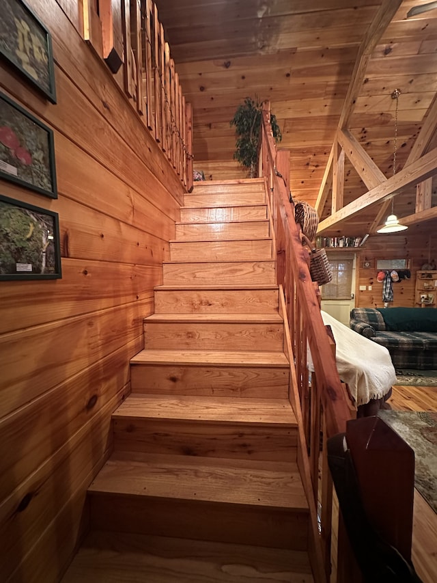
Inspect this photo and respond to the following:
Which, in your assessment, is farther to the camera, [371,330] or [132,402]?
[371,330]

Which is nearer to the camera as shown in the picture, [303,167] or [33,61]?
[33,61]

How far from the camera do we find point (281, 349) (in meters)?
1.41

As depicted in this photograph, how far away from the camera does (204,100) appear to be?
3461 mm

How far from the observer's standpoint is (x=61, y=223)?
822 mm

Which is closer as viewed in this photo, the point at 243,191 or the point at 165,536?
the point at 165,536

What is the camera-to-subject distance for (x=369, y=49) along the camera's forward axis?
284 cm

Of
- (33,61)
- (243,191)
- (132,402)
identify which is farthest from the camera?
(243,191)

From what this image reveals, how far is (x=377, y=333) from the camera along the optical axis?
170 inches

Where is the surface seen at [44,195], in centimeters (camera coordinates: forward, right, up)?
(74, -57, 31)

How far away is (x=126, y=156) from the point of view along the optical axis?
4.16 ft

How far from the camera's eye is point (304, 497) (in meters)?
0.91

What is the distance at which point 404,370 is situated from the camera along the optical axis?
3832mm

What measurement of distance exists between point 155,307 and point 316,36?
156 inches

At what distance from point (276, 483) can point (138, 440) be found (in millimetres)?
670

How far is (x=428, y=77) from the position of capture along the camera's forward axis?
10.6 feet

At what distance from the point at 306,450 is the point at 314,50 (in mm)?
4459

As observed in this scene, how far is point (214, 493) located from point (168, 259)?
5.29ft

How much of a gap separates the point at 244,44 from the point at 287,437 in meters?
4.34

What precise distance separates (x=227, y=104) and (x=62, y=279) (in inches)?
155

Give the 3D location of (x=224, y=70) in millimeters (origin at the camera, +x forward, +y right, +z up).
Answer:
(3201, 82, 3110)

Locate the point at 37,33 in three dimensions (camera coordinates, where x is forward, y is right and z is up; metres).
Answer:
(0.71, -0.57, 0.80)

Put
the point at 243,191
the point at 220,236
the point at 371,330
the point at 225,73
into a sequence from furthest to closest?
the point at 371,330
the point at 225,73
the point at 243,191
the point at 220,236
